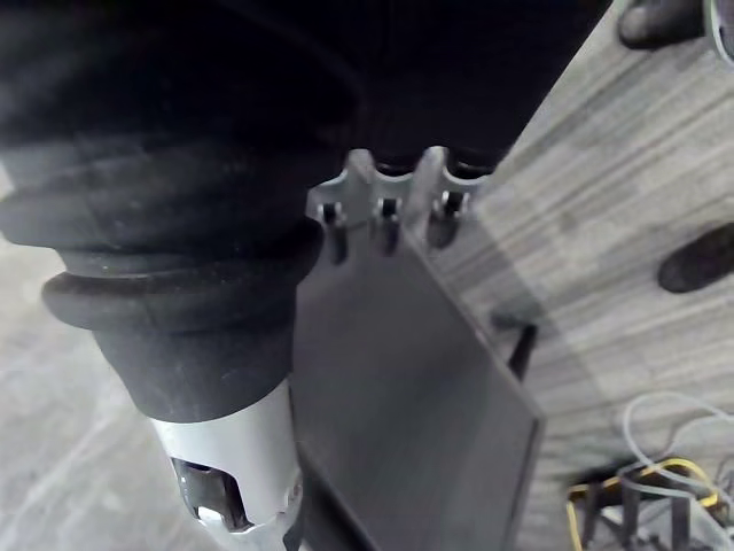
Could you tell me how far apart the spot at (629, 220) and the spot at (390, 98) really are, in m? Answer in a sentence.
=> As the crow flies, the spot at (629, 220) to the spot at (390, 98) is 0.636 m.
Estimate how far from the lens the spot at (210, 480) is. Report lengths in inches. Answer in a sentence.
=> Seen from the camera, the spot at (210, 480) lies at a depth of 2.7 in.
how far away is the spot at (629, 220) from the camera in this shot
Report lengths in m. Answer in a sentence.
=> The camera is separated from the spot at (629, 220) by 0.541 m.
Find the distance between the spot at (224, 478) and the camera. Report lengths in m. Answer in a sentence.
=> Along the camera's viewing axis, the spot at (224, 478) is 0.070 m out.
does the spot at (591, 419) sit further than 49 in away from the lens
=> No.
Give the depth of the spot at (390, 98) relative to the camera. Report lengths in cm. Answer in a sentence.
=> In camera coordinates, the spot at (390, 98) has a depth of 7.2 cm.
